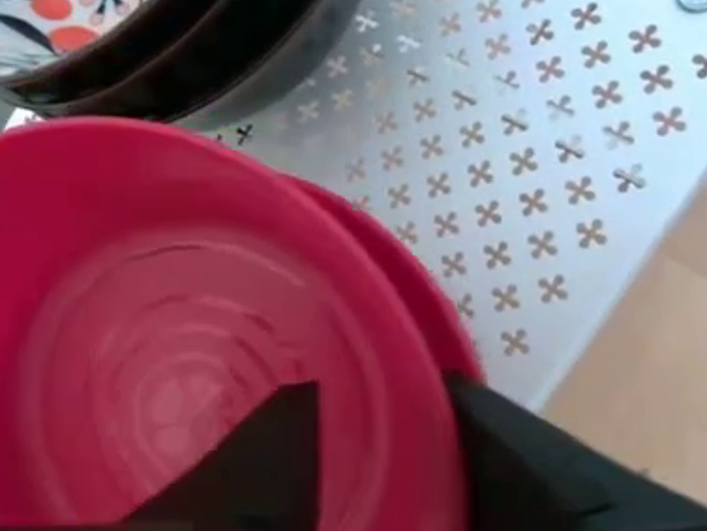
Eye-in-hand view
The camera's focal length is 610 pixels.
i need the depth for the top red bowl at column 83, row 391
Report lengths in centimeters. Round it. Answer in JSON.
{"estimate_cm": 12}
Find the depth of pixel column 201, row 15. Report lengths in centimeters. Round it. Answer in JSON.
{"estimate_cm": 11}
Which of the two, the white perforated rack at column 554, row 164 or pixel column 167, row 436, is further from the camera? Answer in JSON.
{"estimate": "white perforated rack at column 554, row 164"}
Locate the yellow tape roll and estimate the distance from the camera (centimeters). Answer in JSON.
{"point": null, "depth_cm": null}
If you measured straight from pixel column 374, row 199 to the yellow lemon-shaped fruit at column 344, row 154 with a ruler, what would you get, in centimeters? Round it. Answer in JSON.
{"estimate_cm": null}
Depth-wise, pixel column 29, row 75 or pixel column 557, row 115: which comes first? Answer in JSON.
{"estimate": "pixel column 29, row 75"}
